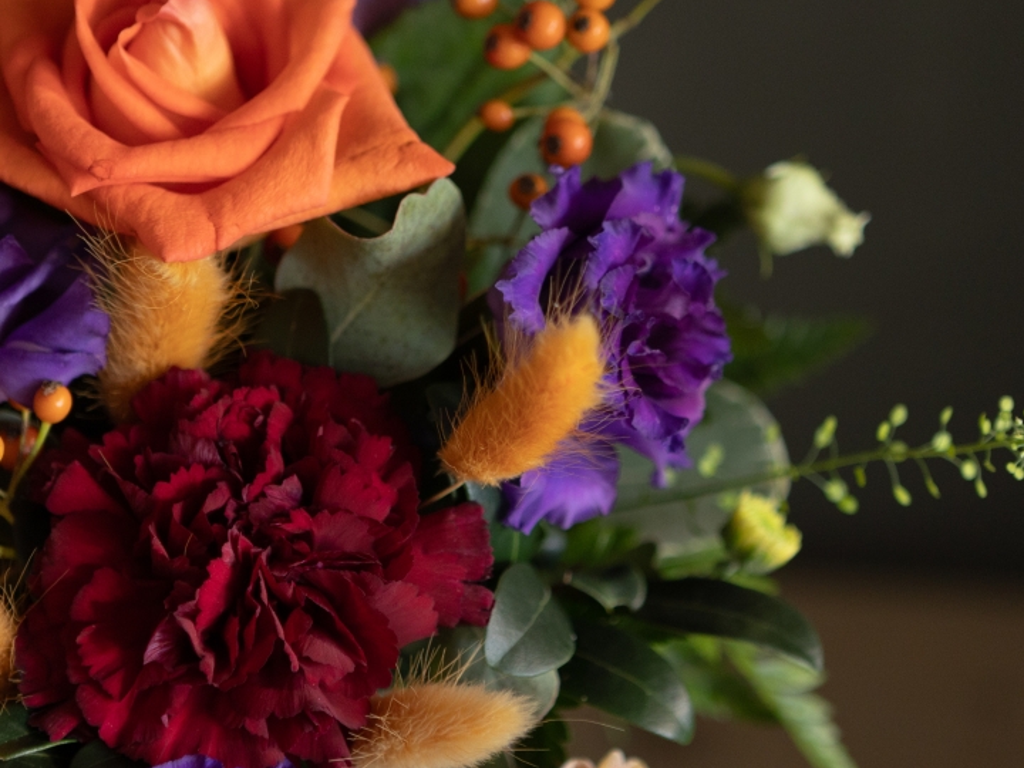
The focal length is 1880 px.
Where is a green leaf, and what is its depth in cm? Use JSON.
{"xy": [387, 286], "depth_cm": 31.3}
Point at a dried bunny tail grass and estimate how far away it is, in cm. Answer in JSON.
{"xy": [161, 316], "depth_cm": 29.6}
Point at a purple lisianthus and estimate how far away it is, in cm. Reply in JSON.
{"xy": [637, 327], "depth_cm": 30.4}
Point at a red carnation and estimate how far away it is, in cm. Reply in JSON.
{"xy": [243, 571], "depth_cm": 28.6}
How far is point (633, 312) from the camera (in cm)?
30.2
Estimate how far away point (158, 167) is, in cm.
29.3
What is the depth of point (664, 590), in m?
0.338
